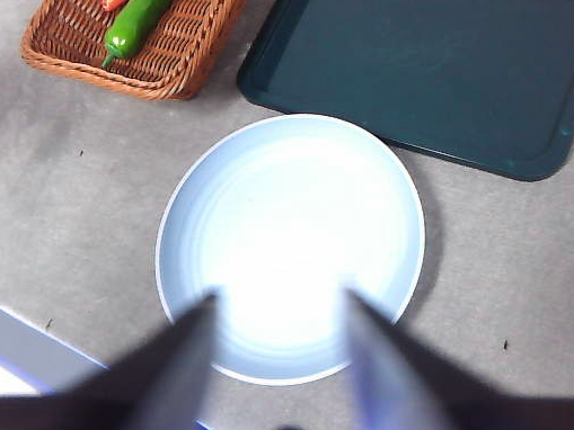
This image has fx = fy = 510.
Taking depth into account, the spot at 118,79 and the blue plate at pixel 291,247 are 194 mm apart.
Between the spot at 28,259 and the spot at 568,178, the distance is 432 mm.
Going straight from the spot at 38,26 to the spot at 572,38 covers 444 mm.
